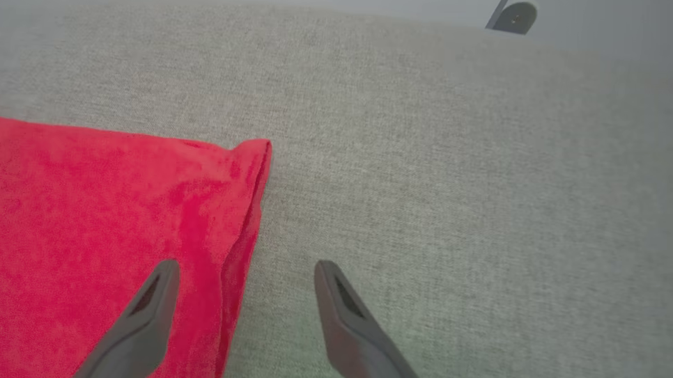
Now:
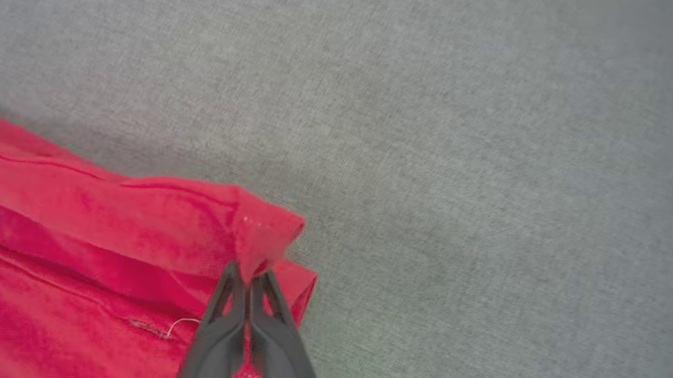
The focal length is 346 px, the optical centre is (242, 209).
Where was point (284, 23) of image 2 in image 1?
[152, 106]
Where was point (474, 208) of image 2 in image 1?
[369, 237]
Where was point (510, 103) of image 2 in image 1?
[375, 135]
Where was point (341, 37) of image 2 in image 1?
[207, 109]
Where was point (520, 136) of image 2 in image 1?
[393, 161]
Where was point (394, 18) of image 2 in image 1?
[253, 87]
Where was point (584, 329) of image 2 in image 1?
[534, 343]
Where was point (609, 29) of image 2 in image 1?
[446, 62]
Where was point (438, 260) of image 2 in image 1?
hidden
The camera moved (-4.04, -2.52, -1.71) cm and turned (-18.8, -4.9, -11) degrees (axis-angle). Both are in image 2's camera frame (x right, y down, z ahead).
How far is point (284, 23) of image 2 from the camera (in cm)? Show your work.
In image 1: (152, 106)
Lens distortion: small
Corrected for the turn = (152, 106) rotated by (18.8, 4.9, 11) degrees = (206, -49)
Disparity in x = 206 - 284 = -78 px
Pixels from centre = 206 - 242 = -36 px
Depth = (focal length · move right - pixels from centre · move ahead) / disparity = (346 · (-4.04) - (-36) · (-1.71)) / (-78) = (-1397.84 - 61.56) / (-78) = -1459.4 / (-78) = 18.7 cm
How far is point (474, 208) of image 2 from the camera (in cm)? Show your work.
In image 1: (369, 237)
Lens distortion: small
Corrected for the turn = (369, 237) rotated by (18.8, 4.9, 11) degrees = (409, 150)
Disparity in x = 409 - 474 = -65 px
Pixels from centre = 409 - 242 = 167 px
Depth = (focal length · move right - pixels from centre · move ahead) / disparity = (346 · (-4.04) - 167 · (-1.71)) / (-65) = (-1397.84 - (-285.57)) / (-65) = -1112.27 / (-65) = 17.1 cm
